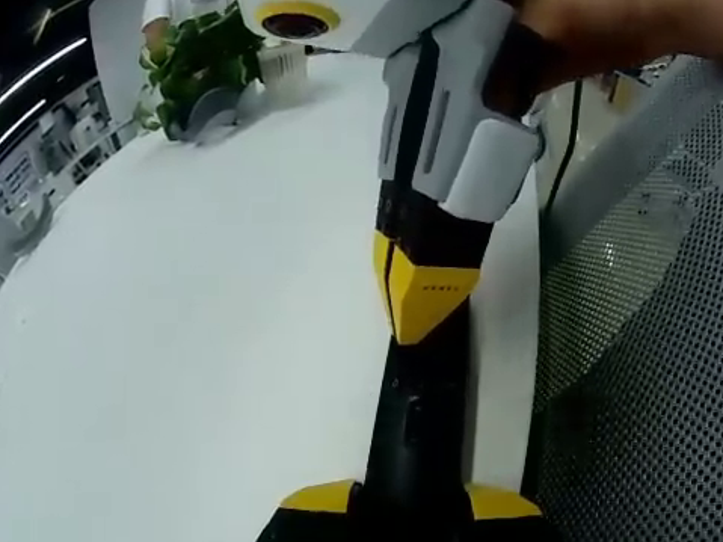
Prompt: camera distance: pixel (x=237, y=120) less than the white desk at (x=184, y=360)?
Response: No

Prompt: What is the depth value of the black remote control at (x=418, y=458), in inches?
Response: 4.0 in

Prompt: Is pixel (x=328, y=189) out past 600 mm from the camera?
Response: No

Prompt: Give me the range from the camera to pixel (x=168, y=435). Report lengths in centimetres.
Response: 13.5 cm

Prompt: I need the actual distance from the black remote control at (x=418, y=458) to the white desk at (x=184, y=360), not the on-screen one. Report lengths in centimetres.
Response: 14.7 cm

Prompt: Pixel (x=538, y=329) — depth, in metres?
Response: 0.150 m

